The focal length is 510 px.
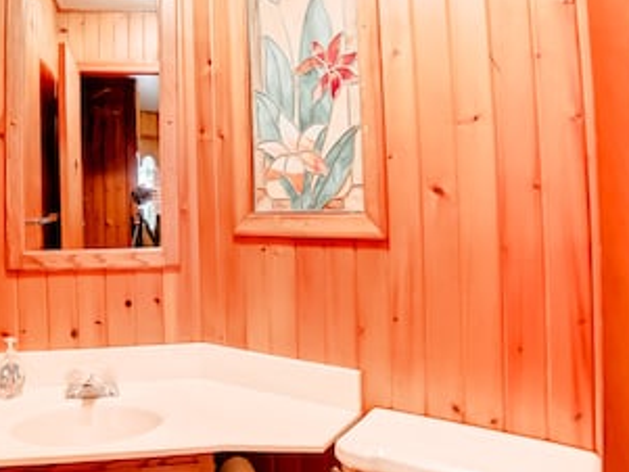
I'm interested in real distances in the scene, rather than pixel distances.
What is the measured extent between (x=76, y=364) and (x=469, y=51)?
4.68ft

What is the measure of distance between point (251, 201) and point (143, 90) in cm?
51

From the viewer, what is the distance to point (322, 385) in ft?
4.95

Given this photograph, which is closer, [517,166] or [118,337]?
[517,166]

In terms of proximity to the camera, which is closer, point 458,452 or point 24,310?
point 458,452

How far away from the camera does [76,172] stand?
1533 millimetres

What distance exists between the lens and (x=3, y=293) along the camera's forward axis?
57.8 inches

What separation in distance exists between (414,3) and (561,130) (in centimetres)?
47

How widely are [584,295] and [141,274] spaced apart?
1179 mm

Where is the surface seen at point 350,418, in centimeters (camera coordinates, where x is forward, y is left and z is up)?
(143, -7, -46)

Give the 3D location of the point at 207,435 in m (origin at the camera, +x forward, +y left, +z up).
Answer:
(1.28, 0.27, -0.47)

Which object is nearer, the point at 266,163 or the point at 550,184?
the point at 550,184

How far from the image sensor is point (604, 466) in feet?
1.49

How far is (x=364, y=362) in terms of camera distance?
1480mm

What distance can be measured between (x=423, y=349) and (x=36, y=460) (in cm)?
96

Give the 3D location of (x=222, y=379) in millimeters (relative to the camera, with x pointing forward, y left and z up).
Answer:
(1626, 306, -434)

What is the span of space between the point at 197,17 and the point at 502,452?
141cm

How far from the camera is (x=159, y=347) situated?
1.61m

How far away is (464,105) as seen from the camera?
1300 millimetres

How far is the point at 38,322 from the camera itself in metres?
1.51

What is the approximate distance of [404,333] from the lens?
1.43 metres
